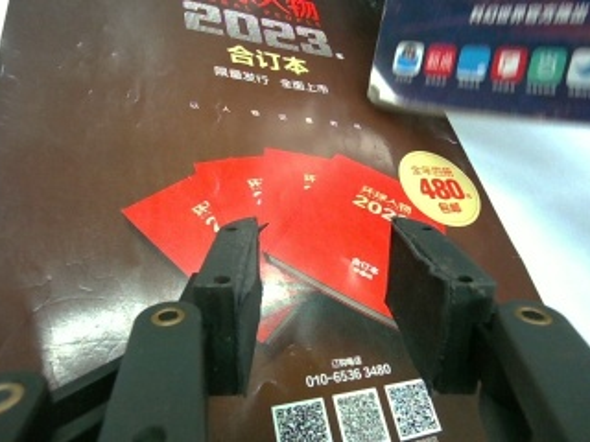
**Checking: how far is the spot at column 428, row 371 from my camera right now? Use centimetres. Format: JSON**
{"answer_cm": 7.8}

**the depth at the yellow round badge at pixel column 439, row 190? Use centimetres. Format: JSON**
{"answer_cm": 19.1}

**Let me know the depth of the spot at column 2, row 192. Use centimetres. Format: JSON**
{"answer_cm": 11.6}

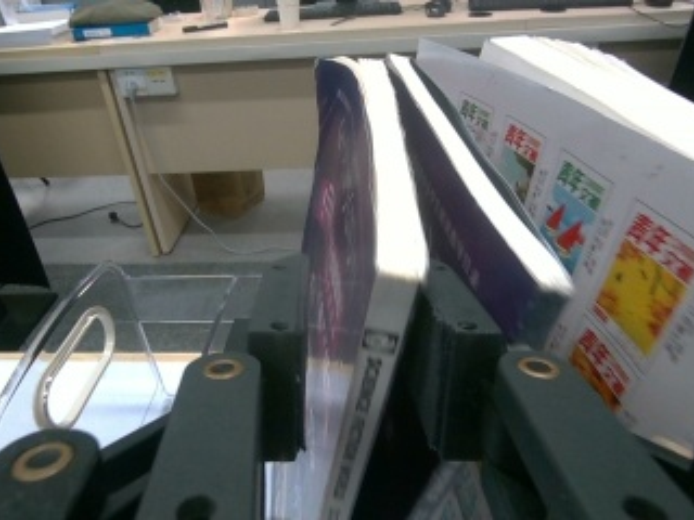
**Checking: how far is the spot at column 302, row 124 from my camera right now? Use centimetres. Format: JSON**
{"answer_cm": 144.5}

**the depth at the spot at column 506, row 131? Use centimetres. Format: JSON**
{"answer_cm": 16.9}

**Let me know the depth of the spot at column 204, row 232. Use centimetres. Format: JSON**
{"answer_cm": 184.5}

